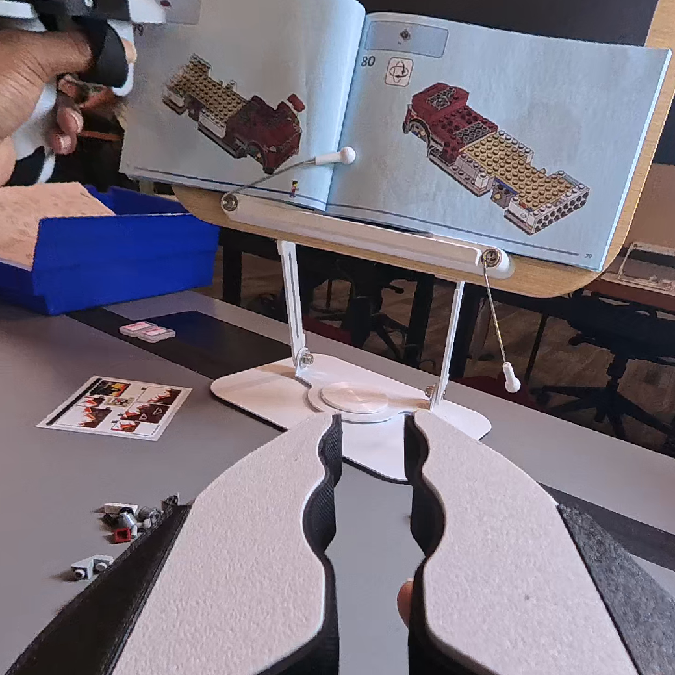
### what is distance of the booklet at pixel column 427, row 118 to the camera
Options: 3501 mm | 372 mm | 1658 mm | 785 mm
372 mm

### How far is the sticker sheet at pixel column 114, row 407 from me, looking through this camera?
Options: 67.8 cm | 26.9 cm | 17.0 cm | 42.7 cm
42.7 cm

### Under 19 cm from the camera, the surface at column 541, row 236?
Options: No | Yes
No

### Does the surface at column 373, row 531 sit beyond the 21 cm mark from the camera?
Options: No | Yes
Yes

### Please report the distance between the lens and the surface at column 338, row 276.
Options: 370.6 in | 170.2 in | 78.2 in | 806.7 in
78.2 in

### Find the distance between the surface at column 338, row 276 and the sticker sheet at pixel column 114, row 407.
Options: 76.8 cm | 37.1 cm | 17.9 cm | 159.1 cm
159.1 cm

